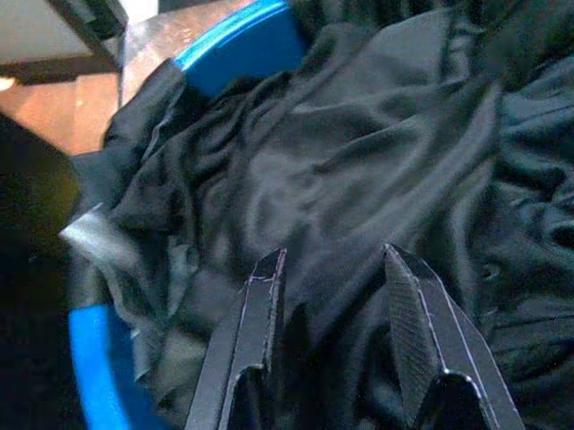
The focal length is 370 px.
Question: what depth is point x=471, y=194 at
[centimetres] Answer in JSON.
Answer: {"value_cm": 13.0}

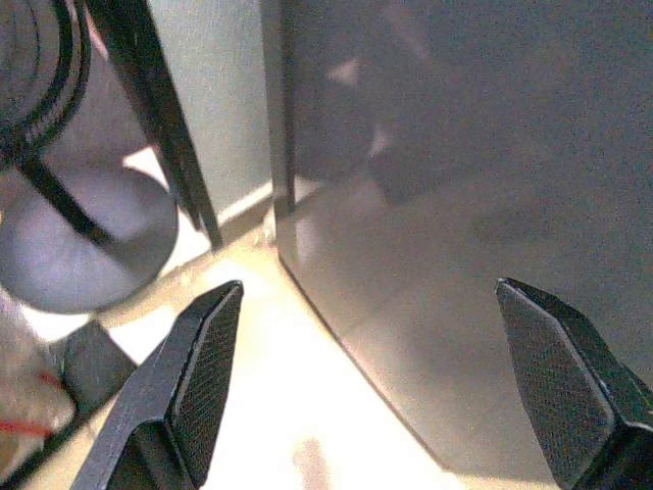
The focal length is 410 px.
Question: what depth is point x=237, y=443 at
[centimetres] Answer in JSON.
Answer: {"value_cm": 67.8}

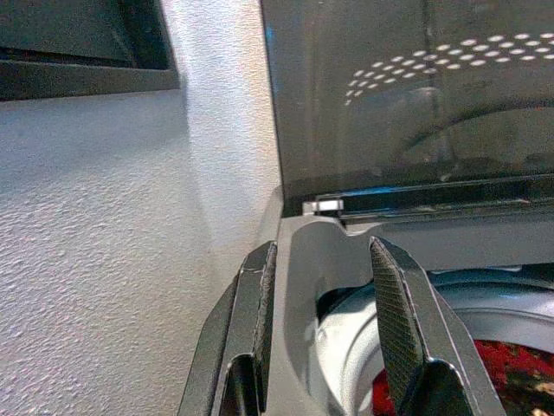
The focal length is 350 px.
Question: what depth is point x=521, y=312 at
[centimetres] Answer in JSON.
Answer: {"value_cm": 44.4}

